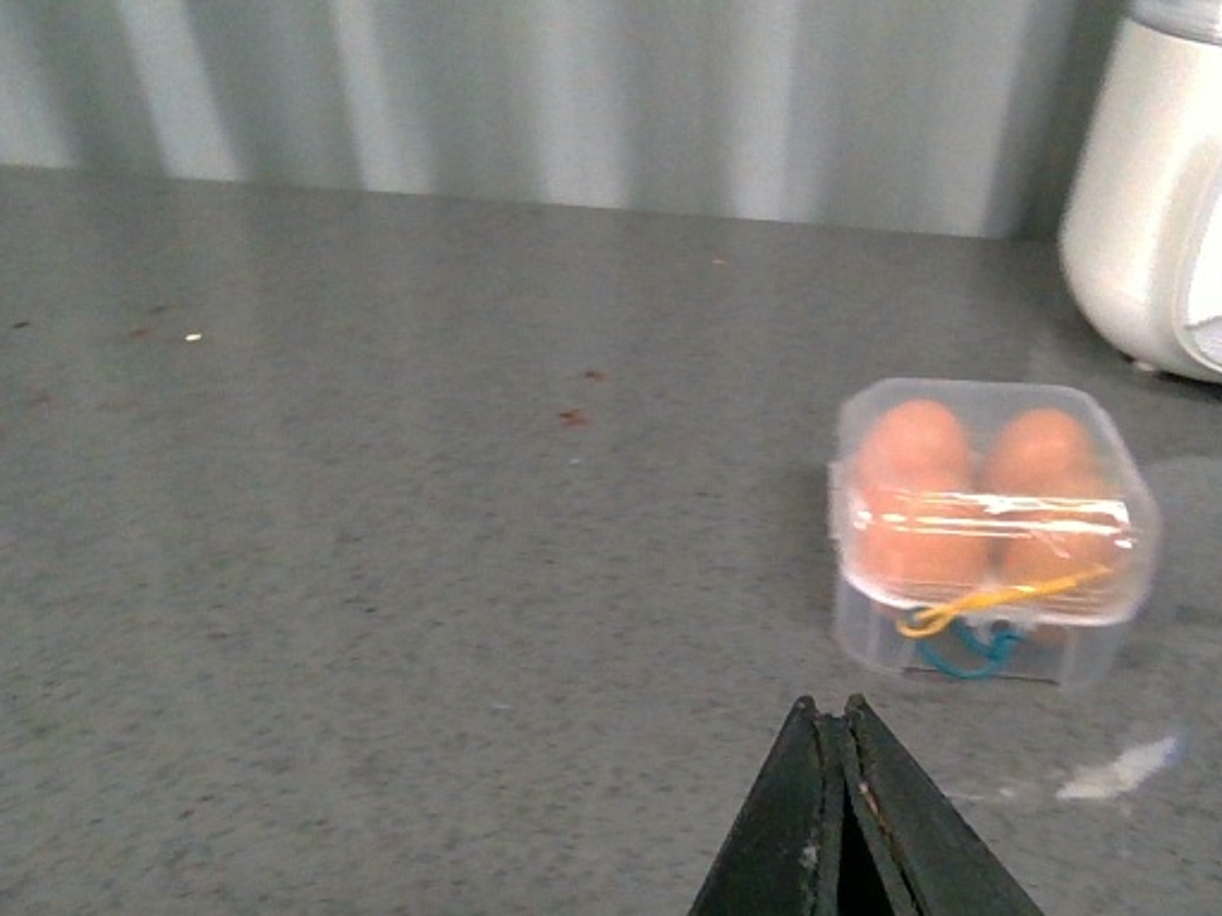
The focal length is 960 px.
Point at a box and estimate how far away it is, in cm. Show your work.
Pixel: (988, 505)
Opposite edges: (830, 523), (1155, 540)
Size in pixels = sqrt((1155 - 830)**2 + (540 - 523)**2) = 325 px
Actual size ~ 10.1 cm
Distance from the camera = focal length * actual size / size in pixels = 960 * 10.1 / 325 = 29.8 cm
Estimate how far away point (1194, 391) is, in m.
0.516
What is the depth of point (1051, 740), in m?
0.298
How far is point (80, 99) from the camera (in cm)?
72.1
